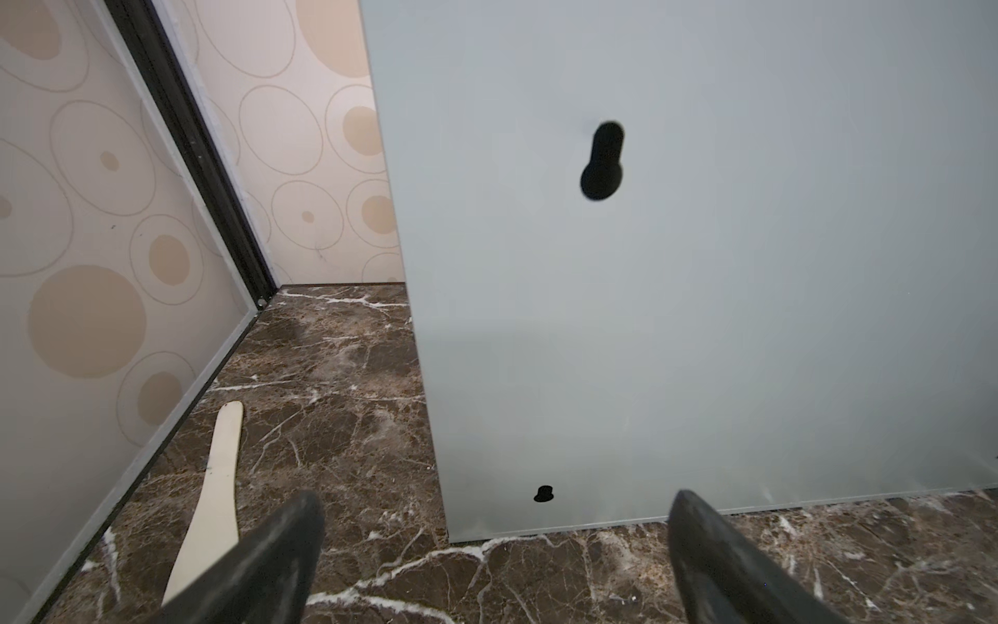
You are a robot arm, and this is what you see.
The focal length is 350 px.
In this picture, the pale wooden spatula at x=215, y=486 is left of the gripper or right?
left
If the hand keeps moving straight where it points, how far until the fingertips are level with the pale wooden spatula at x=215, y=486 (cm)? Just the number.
16
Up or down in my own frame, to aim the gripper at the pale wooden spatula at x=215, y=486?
down
